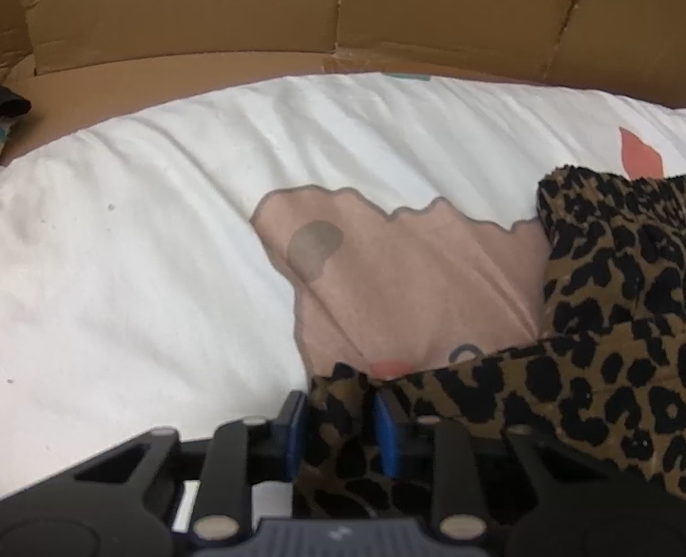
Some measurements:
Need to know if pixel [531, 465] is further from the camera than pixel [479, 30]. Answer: No
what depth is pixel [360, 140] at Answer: 23.8 cm
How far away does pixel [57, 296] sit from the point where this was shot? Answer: 16.6 cm
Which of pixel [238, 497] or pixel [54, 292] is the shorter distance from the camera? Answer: Pixel [238, 497]
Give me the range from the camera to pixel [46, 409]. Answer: 14.2 cm
